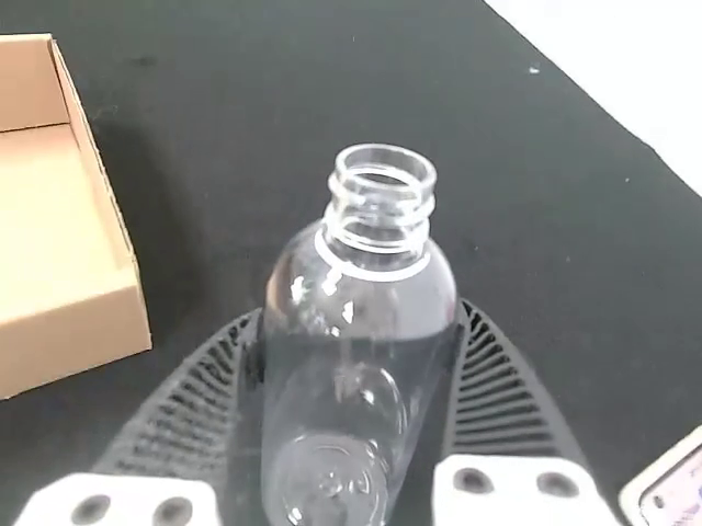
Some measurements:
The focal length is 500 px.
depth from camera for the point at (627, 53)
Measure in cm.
39 cm
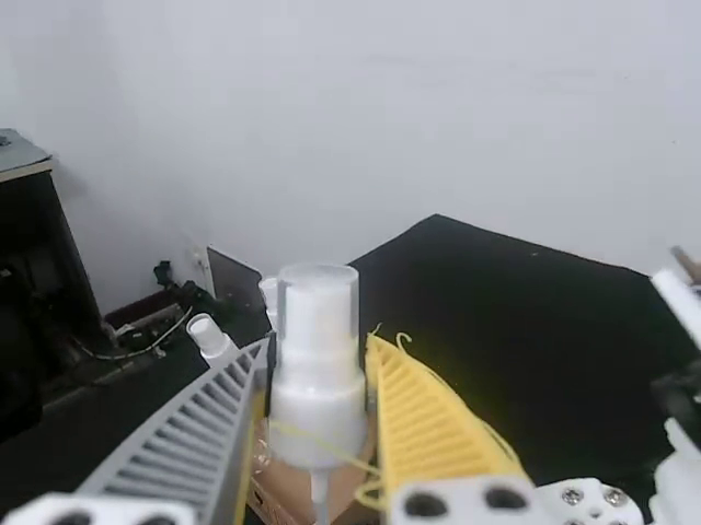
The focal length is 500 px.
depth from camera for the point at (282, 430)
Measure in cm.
12 cm
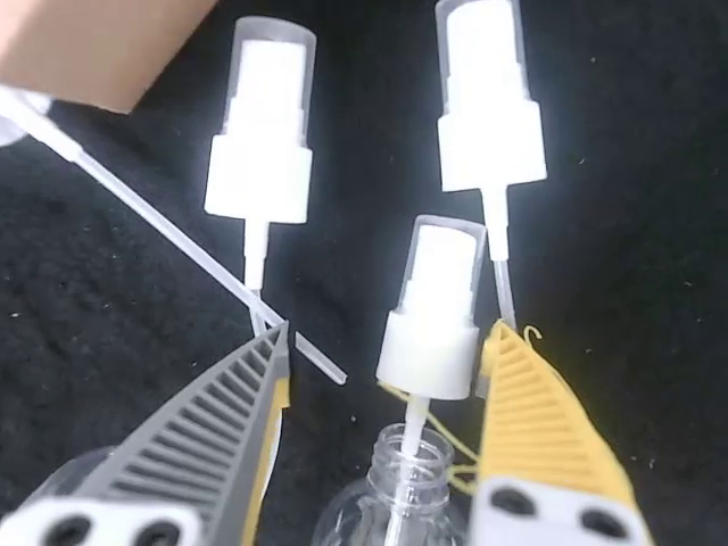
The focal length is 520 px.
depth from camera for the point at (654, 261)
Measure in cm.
14 cm
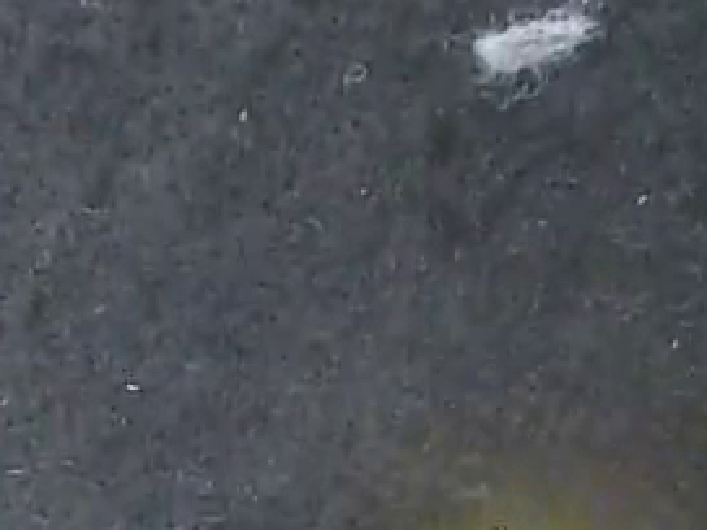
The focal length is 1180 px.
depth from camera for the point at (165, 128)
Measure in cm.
17 cm
